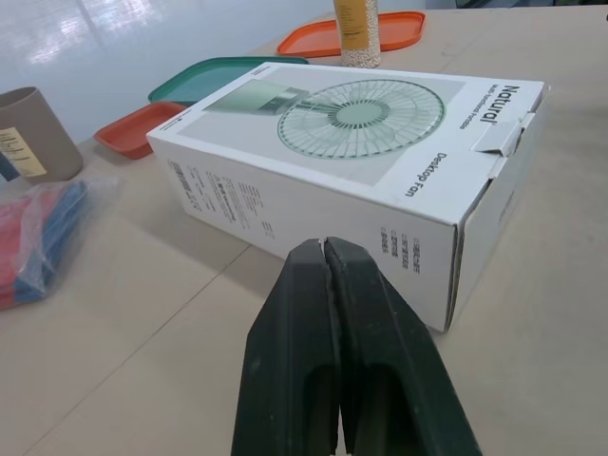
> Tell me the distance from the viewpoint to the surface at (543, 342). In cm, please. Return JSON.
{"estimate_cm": 19.5}
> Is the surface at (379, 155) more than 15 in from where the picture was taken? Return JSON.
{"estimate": false}
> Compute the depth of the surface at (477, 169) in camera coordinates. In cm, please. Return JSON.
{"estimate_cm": 18.6}
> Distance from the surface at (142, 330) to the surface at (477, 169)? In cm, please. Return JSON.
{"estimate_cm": 23.5}
